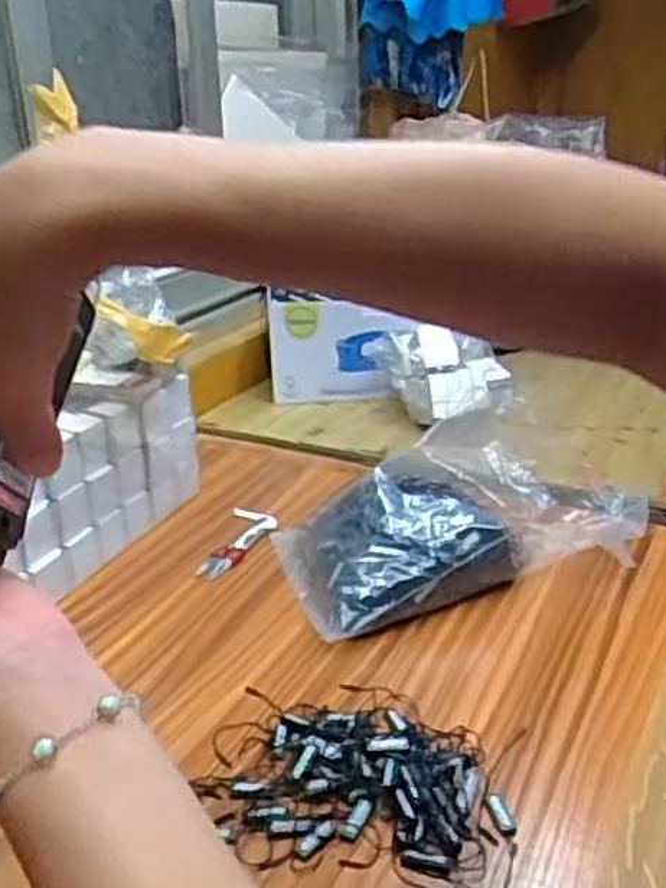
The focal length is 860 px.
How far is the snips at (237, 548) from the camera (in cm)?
80.3
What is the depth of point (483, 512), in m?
0.71
